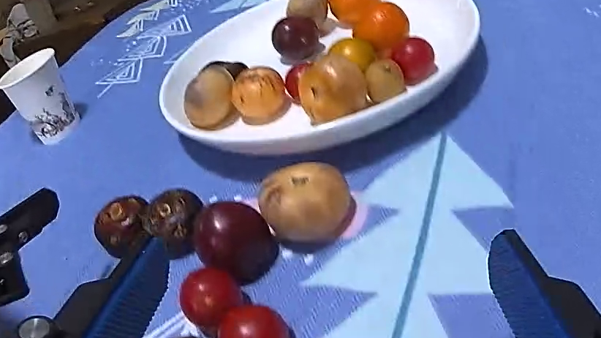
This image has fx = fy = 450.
**Question:** If the purple plum and the paper cup swapped places, would the purple plum end up farther from the camera than it is now?
**Answer:** yes

**Question:** Sorting items by how far they are from the camera, farthest first, does the paper cup come after the tan fruit at pixel 306,202?
**Answer:** no

**Question:** Knock the paper cup into the purple plum: which way does the purple plum go on camera, right or left?
**Answer:** right

**Question:** To crop the tan fruit at pixel 306,202 out of this picture while leaving the paper cup in, which edge, right or left, should the crop come from?
**Answer:** right

**Question:** In pixel coordinates where y counts downward from the top row, which of the purple plum or the paper cup has the smaller y value?
**Answer:** the paper cup

**Question:** After turning the picture upside down, would the tan fruit at pixel 306,202 end up nearer the bottom edge than the paper cup?
**Answer:** no

